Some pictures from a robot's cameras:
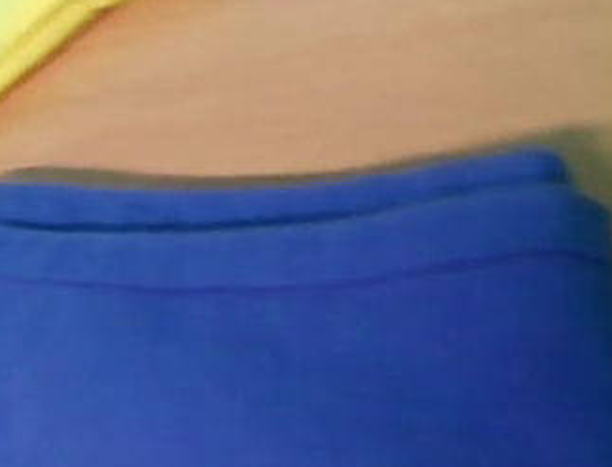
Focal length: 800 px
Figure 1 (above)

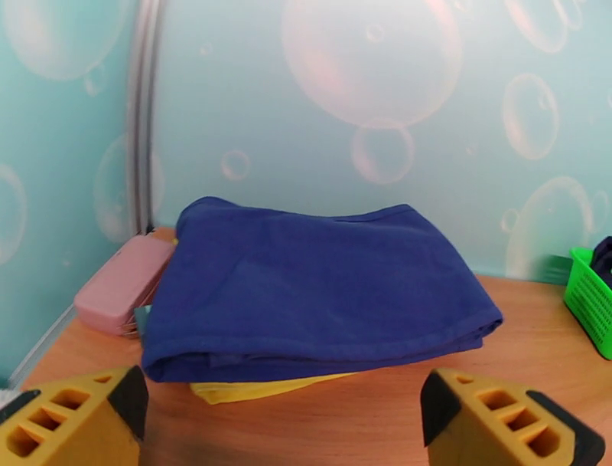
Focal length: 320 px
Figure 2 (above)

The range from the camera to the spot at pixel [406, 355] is 0.238m.
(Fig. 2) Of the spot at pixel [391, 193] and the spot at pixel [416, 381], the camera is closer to the spot at pixel [416, 381].
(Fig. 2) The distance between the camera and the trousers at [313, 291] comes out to 0.286m.
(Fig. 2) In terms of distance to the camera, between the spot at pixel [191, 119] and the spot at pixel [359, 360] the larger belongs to the spot at pixel [191, 119].
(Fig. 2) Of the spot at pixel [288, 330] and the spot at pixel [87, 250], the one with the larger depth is the spot at pixel [87, 250].
